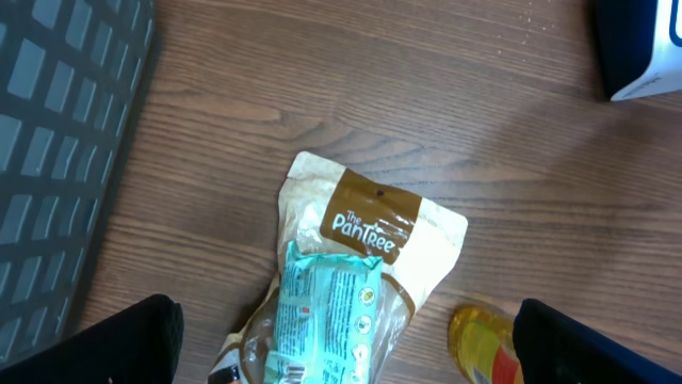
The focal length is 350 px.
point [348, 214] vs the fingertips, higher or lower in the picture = higher
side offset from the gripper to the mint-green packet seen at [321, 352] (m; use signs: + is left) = 0.015
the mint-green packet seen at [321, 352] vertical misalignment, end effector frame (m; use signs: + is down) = 0.140
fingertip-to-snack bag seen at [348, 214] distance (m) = 0.177
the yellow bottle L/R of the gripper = right
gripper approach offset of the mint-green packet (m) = 0.102
